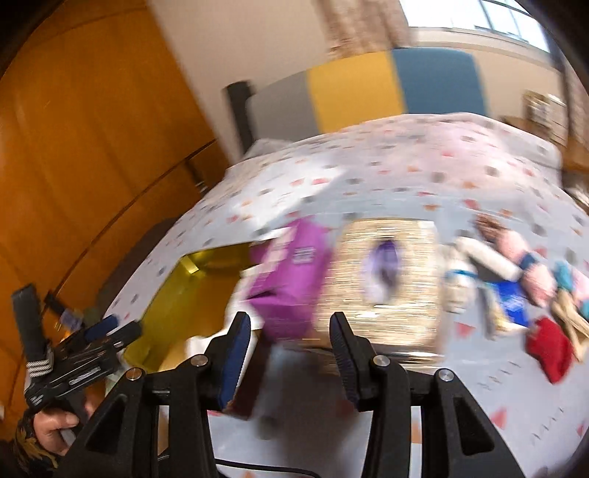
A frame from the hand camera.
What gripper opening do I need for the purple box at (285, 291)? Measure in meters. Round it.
approximately 0.06 m
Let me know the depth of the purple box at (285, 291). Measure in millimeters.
approximately 196 mm
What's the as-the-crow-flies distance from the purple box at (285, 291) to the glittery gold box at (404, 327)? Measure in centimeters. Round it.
approximately 11 cm
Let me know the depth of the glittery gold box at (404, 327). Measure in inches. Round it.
approximately 6 in
